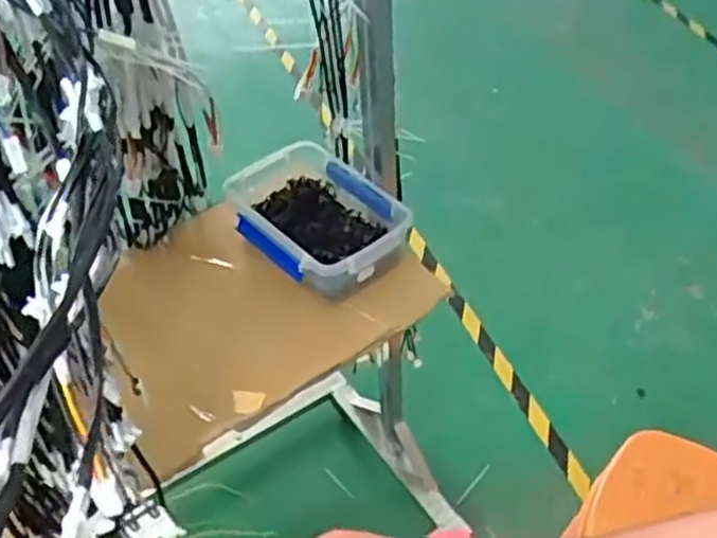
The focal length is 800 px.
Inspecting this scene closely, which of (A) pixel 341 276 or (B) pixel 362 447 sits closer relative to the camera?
(A) pixel 341 276

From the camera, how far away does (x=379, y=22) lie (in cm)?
96.1

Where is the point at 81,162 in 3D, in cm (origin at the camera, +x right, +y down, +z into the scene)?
(-15.5, -6.0, 45.4)

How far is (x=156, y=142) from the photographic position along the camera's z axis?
1.08m

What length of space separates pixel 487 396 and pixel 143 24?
3.763 feet

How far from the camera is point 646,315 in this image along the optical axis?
2.04m

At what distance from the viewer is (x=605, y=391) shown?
176.9 centimetres

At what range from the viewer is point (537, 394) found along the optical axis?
1.76 metres

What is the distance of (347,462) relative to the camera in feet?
5.59

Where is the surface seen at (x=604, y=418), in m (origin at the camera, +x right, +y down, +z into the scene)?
(0.546, 0.333, 1.757)

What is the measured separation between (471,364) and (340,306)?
808mm

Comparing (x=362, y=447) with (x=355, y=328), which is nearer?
(x=355, y=328)

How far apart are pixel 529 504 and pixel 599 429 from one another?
262mm

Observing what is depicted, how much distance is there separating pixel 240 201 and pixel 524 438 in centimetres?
92.1

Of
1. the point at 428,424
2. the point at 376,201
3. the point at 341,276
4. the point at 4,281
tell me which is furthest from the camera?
the point at 428,424

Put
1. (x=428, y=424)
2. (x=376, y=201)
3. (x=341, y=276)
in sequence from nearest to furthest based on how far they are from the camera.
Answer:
(x=341, y=276)
(x=376, y=201)
(x=428, y=424)

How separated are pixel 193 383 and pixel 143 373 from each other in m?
0.07

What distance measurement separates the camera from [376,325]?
1037mm

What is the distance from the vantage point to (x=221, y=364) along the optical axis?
1102 mm

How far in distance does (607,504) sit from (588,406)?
1.854 feet

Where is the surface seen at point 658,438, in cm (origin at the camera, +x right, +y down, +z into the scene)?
(45.9, 26.0, 120.7)

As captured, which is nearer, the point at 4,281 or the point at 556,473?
the point at 4,281

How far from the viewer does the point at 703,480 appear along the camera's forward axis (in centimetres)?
119.6
